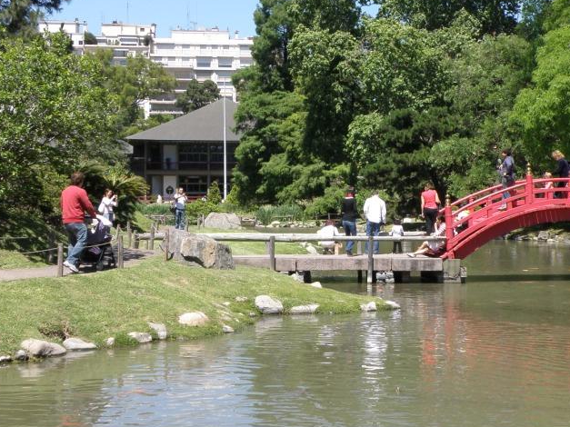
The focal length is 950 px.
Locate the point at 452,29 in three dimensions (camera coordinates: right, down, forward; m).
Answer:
(8.83, -9.72, 49.28)

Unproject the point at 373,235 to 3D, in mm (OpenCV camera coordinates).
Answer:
(2505, 633, 26775)

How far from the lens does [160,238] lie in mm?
27350

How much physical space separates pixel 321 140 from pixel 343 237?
2931cm

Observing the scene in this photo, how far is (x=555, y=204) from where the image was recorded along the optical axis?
85.7ft

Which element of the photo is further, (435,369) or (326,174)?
(326,174)

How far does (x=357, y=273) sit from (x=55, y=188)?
934 cm

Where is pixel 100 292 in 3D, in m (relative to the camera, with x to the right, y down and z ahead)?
(-3.09, 1.33, 16.18)

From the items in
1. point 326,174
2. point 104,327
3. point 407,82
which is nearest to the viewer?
point 104,327

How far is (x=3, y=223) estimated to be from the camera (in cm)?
2376

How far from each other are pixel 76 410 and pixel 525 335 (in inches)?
338

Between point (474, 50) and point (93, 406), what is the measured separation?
120 feet

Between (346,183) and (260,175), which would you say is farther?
(260,175)

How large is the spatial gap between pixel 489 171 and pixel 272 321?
80.0 ft

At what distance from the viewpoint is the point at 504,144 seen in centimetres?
3967

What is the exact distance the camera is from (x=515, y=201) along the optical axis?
26.7 metres

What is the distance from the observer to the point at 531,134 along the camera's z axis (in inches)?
1358

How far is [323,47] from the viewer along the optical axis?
50.8 meters

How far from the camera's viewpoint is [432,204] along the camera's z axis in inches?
1094

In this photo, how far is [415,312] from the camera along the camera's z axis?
19.8m

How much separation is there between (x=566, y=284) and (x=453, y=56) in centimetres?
2467

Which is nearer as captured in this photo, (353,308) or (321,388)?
(321,388)

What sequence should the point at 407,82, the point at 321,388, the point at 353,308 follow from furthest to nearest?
the point at 407,82 > the point at 353,308 > the point at 321,388
